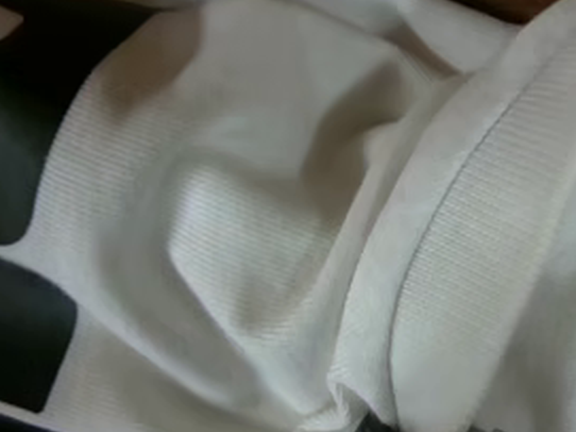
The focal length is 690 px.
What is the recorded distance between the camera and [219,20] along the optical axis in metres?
0.117

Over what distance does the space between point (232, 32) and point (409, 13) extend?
0.096 ft

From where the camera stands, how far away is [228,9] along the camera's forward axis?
117 mm

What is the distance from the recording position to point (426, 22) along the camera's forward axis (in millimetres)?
108

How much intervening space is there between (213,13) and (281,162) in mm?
28

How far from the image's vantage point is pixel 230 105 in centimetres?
11.4

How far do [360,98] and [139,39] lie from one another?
3.7 cm

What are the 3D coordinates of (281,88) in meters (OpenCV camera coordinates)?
(-0.001, -0.021, 0.113)

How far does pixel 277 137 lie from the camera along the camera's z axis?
112mm

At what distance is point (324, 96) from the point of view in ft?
0.364

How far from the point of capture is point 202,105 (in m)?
0.114

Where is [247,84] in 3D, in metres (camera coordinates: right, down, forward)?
(-0.006, -0.021, 0.114)

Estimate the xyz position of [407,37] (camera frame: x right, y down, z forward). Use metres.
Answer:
(0.019, -0.029, 0.110)

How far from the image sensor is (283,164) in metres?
0.111

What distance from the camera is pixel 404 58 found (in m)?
0.108
